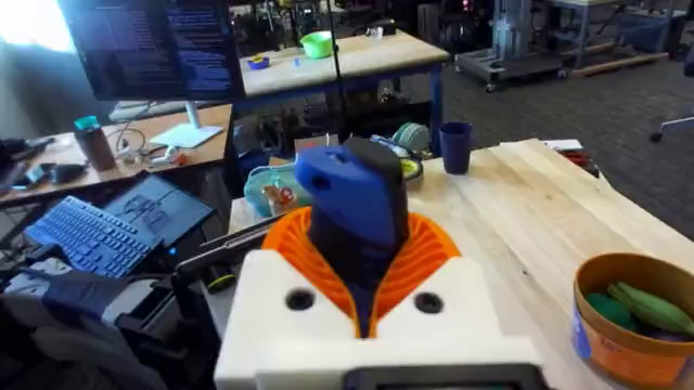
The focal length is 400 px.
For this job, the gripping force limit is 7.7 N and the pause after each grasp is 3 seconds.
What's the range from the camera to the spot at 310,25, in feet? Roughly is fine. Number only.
12

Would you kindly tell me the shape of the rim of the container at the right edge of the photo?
Its rim is round.

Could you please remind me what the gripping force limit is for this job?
The gripping force limit for this job is 7.7 N.

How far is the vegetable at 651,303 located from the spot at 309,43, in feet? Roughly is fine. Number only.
8

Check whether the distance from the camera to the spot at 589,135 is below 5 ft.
nope

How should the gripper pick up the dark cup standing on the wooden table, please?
Please close gently around its sides and keep it upright while lifting, in case there is something inside.

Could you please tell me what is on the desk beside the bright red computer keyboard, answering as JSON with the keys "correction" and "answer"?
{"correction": "The keyboard looks blue, not bright red.", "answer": "A dark, flat, rectangular item lies beside it."}

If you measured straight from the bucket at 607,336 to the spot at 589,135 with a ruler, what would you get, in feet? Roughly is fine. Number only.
9

